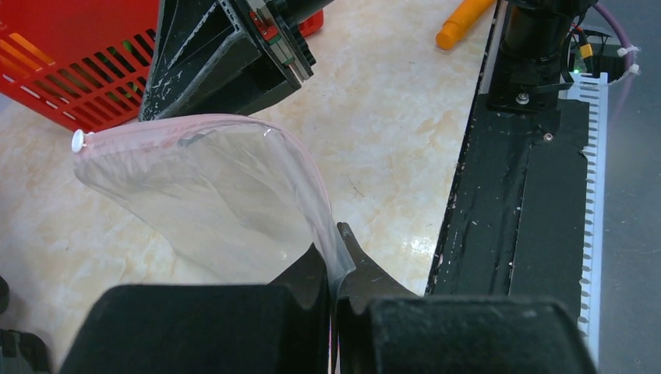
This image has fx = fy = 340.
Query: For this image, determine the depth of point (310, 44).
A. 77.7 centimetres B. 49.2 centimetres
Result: B.
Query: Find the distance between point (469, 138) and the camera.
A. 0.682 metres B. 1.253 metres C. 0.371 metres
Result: C.
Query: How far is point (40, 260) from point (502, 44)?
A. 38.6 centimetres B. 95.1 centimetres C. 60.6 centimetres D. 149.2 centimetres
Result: C.
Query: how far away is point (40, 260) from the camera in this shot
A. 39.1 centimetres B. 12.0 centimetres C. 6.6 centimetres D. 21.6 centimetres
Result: A.
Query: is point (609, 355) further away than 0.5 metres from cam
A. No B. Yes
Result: A.
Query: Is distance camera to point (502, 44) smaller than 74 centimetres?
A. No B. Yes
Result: B.
